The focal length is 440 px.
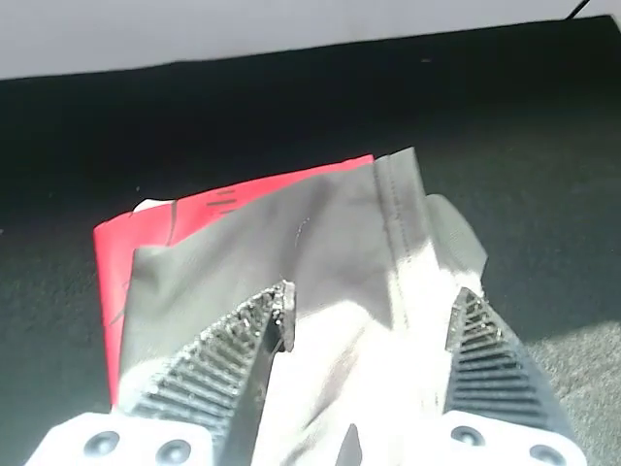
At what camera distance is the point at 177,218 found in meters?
0.249

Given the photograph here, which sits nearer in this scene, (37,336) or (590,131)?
(37,336)

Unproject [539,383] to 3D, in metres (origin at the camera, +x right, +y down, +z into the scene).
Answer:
(0.047, 0.032, 0.090)

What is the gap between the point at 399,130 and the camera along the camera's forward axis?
1.156 feet

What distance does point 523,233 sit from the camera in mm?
330

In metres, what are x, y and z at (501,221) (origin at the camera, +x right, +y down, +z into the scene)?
(0.145, -0.004, 0.331)

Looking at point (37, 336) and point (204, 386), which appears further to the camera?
point (37, 336)

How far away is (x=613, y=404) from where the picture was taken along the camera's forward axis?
0.292m

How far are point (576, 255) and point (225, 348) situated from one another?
1.026ft

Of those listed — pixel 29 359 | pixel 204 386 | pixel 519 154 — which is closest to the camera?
pixel 204 386

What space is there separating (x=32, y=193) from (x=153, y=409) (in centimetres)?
28.0

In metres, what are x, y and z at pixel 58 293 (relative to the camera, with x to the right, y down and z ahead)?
(-0.160, 0.043, 0.285)

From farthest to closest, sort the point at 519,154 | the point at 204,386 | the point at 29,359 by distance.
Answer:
the point at 519,154
the point at 29,359
the point at 204,386

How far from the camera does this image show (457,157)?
34.8cm

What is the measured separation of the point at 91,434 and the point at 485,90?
38.3 cm

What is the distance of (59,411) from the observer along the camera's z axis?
0.858 feet

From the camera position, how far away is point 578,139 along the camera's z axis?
0.365m

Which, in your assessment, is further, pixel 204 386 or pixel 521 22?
pixel 521 22

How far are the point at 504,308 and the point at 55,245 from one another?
30.8cm

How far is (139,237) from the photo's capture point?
0.801 feet

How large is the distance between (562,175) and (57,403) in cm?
39.0

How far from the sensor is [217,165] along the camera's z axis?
0.328 meters

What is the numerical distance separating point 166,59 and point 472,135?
25.3 centimetres
